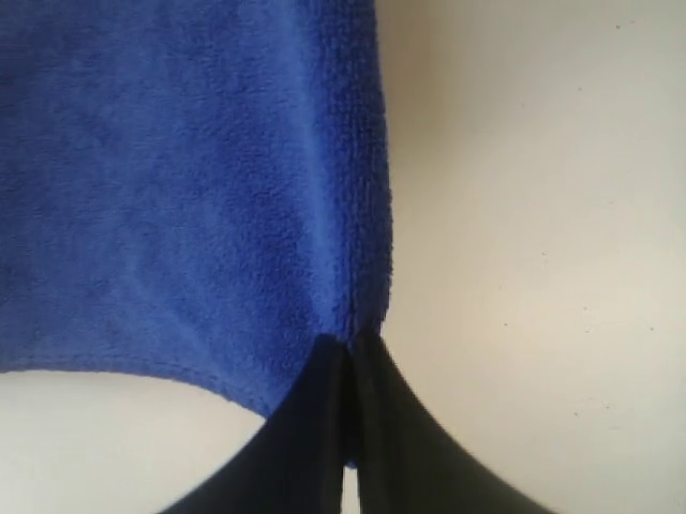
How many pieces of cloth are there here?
Just one

The spot at (45, 56) vs the spot at (446, 285): is the first one farther from the camera? Return a boolean.
False

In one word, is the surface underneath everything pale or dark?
Pale

Along the viewing direction, how far away is the blue towel located at (194, 161)? Reply in plain English.
The camera is separated from the blue towel located at (194, 161) by 0.171 m.

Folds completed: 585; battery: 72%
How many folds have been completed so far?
585 folds

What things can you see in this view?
A blue cloth and the dark jaws of a gripper are in view over a pale surface.

